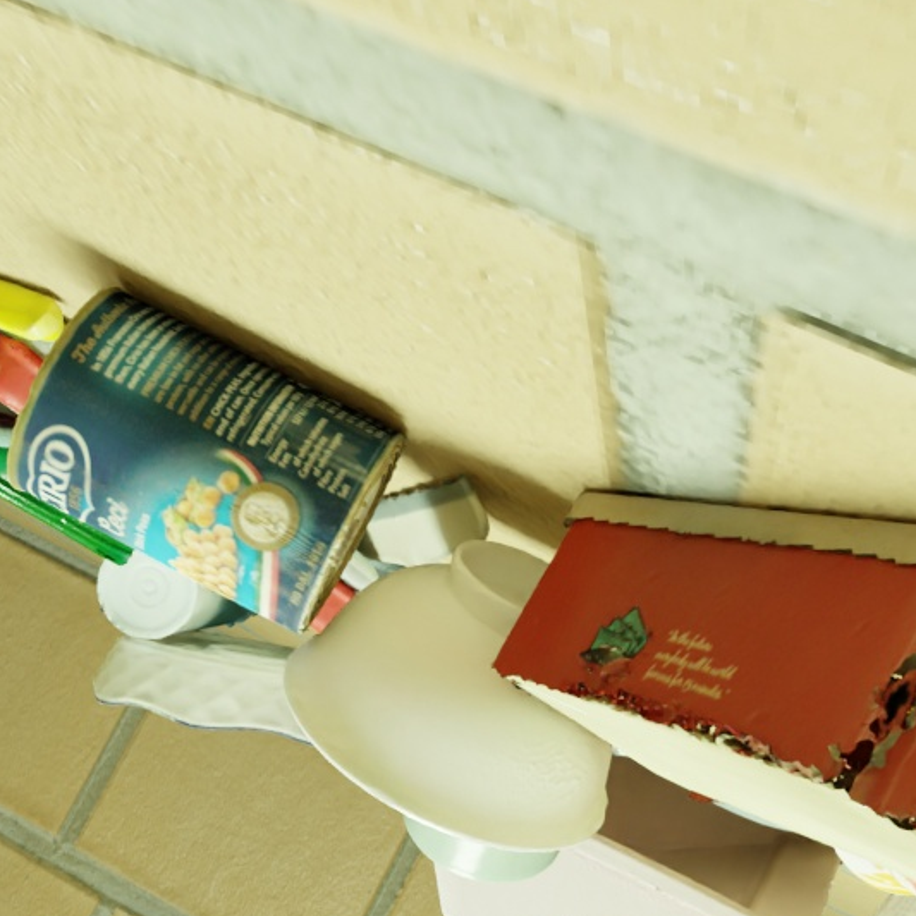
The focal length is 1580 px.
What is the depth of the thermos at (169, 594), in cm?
105.9
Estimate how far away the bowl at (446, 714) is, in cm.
51.8
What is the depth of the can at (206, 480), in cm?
52.1
